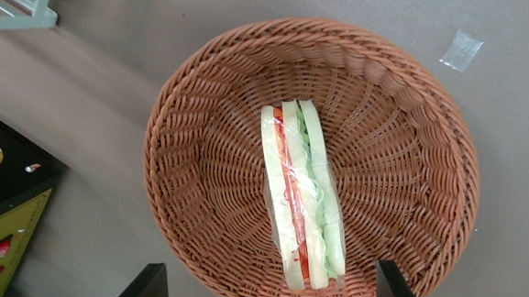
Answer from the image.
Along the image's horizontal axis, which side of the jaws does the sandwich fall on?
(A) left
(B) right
(B)
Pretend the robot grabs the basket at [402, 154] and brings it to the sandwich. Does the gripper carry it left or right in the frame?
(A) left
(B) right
(A)
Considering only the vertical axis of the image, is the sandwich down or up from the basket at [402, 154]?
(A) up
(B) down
(B)
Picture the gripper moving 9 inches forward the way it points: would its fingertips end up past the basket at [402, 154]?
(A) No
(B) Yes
(B)
